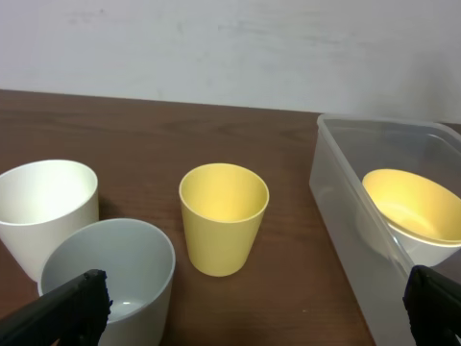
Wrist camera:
If the white cup located at column 38, row 200 drifted to the right in the image and the yellow cup located at column 222, row 188 didn't move, would the two get closer horizontally?
(A) no
(B) yes
Answer: (B) yes
Would it be false to say the white cup located at column 38, row 200 is to the left of the yellow cup located at column 222, row 188 from the camera's view?
(A) no
(B) yes
Answer: (A) no
